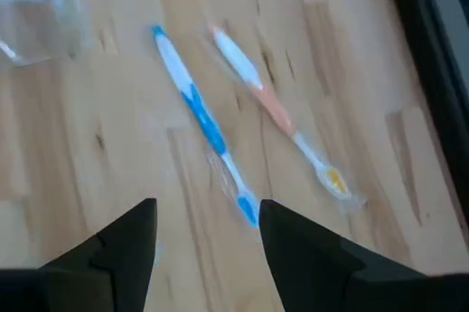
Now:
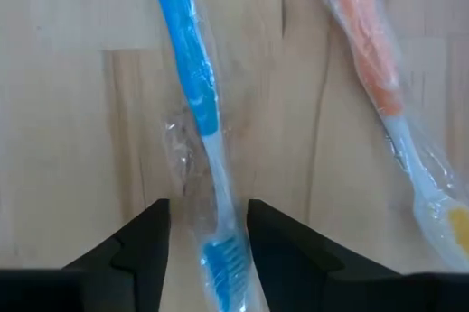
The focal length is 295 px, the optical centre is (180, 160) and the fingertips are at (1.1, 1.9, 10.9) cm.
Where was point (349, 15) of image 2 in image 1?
[263, 98]
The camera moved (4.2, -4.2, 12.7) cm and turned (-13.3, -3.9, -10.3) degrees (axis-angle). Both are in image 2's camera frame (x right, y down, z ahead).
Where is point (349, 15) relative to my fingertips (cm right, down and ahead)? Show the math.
Match in image 1: (263, 98)
Lens distortion: small
Without the rotation = (263, 98) rotated by (13.3, 3.9, 10.3) degrees = (310, 39)
Disparity in x = 310 − 349 = -39 px
Pixels from centre = 310 − 180 = 130 px
Depth = (focal length × move right − pixels from centre × move ahead) / disparity = (295 × 4.2 − 130 × 12.7) / (-39) = (1239 − 1651) / (-39) = -412 / (-39) = 10.6 cm
Right of the camera = (x − centre x) × depth / focal length = (349 − 180) × 10.6 / 295 = 6.1 cm
Down from the camera = (y − centre y) × depth / focal length = (15 − 160) × 10.6 / 295 = -5.2 cm
Offset = (right, down, depth) − fingertips = (6.1, -5.2, 10.6) − (1.1, 1.9, 10.9) = (5.0, -7.1, -0.3) cm
Between the fingers? no
